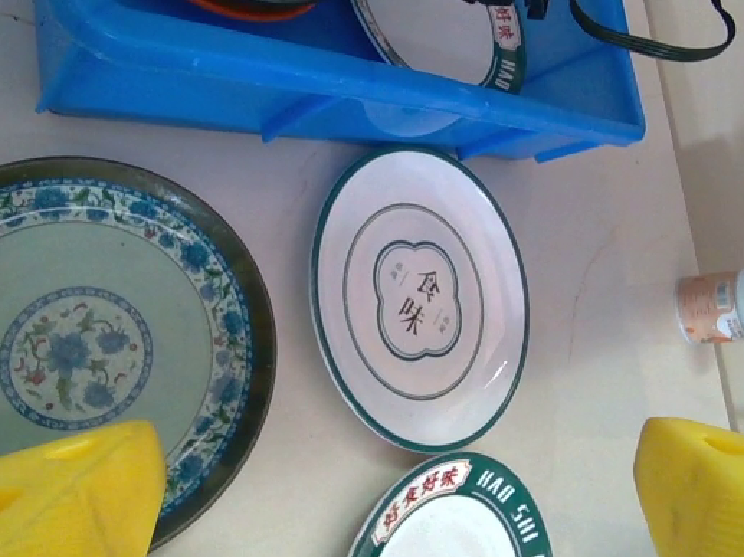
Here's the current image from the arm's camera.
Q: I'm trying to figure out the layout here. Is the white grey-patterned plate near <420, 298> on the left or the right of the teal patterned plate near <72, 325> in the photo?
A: right
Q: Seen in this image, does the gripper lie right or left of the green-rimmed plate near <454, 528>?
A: left
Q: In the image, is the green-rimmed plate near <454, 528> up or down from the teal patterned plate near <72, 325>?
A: down
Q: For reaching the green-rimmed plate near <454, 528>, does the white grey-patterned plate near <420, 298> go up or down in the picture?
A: down
